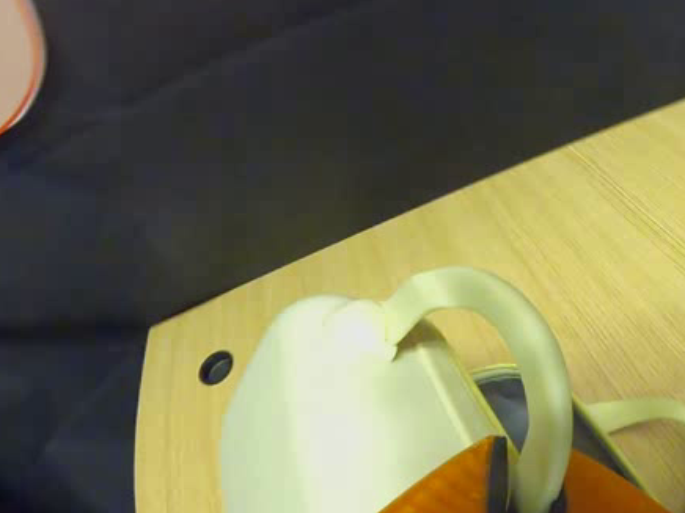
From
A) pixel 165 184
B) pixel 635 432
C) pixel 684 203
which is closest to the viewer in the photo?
pixel 635 432

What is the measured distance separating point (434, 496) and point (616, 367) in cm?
28.4

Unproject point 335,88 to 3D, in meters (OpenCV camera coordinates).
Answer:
(-0.016, -0.189, 0.480)

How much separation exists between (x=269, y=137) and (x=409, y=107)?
15.5cm

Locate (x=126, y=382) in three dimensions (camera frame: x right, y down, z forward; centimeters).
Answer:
(-35.5, 21.6, 71.2)

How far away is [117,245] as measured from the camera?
60.3 centimetres

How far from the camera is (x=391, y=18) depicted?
1.402ft

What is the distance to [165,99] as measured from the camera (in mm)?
488

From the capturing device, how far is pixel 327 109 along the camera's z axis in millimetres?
497

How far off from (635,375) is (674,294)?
0.091m

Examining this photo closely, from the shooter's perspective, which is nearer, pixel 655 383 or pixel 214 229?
pixel 655 383

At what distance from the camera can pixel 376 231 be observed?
0.614 metres

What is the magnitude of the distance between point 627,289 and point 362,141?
320 millimetres

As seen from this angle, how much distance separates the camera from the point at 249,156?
54.2cm

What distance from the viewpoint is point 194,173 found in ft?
1.828

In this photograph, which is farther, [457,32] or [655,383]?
[457,32]

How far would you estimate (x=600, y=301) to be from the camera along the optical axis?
0.373 metres

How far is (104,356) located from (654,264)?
0.736 meters

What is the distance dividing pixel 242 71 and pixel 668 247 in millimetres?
455

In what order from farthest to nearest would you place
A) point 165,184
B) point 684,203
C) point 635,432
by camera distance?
point 165,184 → point 684,203 → point 635,432

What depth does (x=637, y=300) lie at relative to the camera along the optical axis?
350 millimetres

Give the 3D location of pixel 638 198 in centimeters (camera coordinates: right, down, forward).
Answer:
(29.7, -6.7, 43.6)

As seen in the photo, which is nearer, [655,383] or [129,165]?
[655,383]
